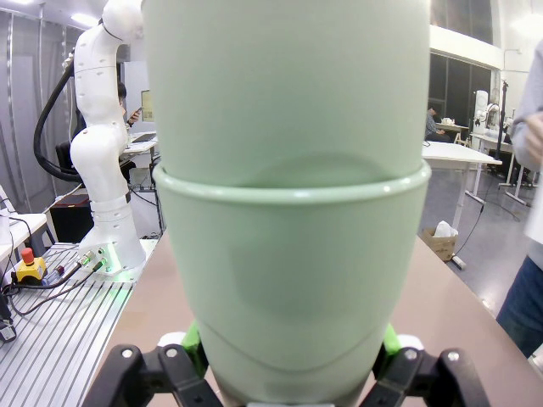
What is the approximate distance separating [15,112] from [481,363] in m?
4.510

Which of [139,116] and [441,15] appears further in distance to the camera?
[441,15]

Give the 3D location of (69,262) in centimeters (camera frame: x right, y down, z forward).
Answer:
(-62.7, 15.7, 80.1)

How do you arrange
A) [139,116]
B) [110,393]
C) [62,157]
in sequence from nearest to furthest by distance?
[110,393], [62,157], [139,116]

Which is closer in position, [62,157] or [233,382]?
[233,382]

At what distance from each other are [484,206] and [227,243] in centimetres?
434.5

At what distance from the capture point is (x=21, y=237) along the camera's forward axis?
0.731 meters

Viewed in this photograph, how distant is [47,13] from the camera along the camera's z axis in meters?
2.788

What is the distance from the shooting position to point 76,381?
430 mm

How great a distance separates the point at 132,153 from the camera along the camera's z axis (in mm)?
2288

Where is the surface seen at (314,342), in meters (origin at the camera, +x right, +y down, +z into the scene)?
(0.011, 0.032, 0.070)

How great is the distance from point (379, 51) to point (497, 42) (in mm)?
7607

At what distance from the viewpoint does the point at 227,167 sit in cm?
5.6

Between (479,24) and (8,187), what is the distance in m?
8.668

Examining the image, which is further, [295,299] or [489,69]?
[489,69]

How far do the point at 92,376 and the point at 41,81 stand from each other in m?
4.525

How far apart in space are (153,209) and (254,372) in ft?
8.528

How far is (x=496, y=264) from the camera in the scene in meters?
2.094

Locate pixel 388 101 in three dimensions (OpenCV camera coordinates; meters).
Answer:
(0.021, -0.020, 0.050)

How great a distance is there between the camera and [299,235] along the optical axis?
57 millimetres

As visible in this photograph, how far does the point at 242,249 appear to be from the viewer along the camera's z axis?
0.198 ft

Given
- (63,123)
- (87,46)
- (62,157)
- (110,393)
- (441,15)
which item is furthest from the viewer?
(441,15)

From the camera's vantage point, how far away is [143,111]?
3111 mm
